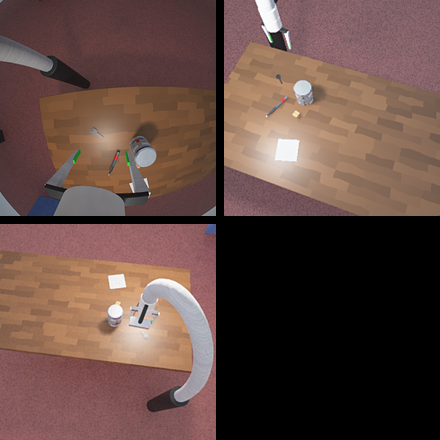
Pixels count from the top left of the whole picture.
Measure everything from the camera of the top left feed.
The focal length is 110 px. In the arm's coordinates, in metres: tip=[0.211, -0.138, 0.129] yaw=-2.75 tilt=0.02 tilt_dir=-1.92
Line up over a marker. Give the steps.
Marker: pixel (114, 161)
Going straight down, the gripper lands at: (107, 123)
Error right in the picture ≈ 0.026 m
Error up in the picture ≈ -0.161 m
Picture right, in the arm's axes = (cos(yaw), sin(yaw)) = (cos(-2.75), sin(-2.75)) = (-0.924, -0.382)
Picture up, in the arm's axes = (-sin(yaw), cos(yaw)) = (0.382, -0.924)
Move = error right × picture right + error up × picture up = 0.026 × (-0.924, -0.382) + (-0.161) × (0.382, -0.924) = (-0.086, 0.139) m
Target = tip + move = (0.211, -0.138) + (-0.086, 0.139) = (0.125, 0.001) m
Length of the move = √((-0.086)² + 0.139²) = 0.163 m
Lined up already (within 0.02 m)? 0.163 ≥ 0.02, so no
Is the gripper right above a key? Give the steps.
Key: pixel (95, 132)
Going straight down, the gripper lands at: (107, 123)
Error right in the picture ≈ -0.045 m
Error up in the picture ≈ -0.036 m
Picture right, in the arm's axes = (cos(yaw), sin(yaw)) = (cos(-2.75), sin(-2.75)) = (-0.924, -0.382)
Picture up, in the arm's axes = (-sin(yaw), cos(yaw)) = (0.382, -0.924)
Move = error right × picture right + error up × picture up = -0.045 × (-0.924, -0.382) + (-0.036) × (0.382, -0.924) = (0.028, 0.050) m
Target = tip + move = (0.211, -0.138) + (0.028, 0.050) = (0.239, -0.088) m
Length of the move = √(0.028² + 0.050²) = 0.057 m
Lined up (within 0.02 m)? 0.057 ≥ 0.02, so no
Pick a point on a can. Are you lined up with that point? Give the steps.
Can: pixel (142, 151)
Going straight down, the gripper lands at: (107, 123)
Error right in the picture ≈ 0.108 m
Error up in the picture ≈ -0.064 m
Picture right, in the arm's axes = (cos(yaw), sin(yaw)) = (cos(-2.75), sin(-2.75)) = (-0.924, -0.382)
Picture up, in the arm's axes = (-sin(yaw), cos(yaw)) = (0.382, -0.924)
Move = error right × picture right + error up × picture up = 0.108 × (-0.924, -0.382) + (-0.064) × (0.382, -0.924) = (-0.124, 0.018) m
Target = tip + move = (0.211, -0.138) + (-0.124, 0.018) = (0.087, -0.120) m
Length of the move = √((-0.124)² + 0.018²) = 0.125 m
Lined up (within 0.02 m)? 0.125 ≥ 0.02, so no
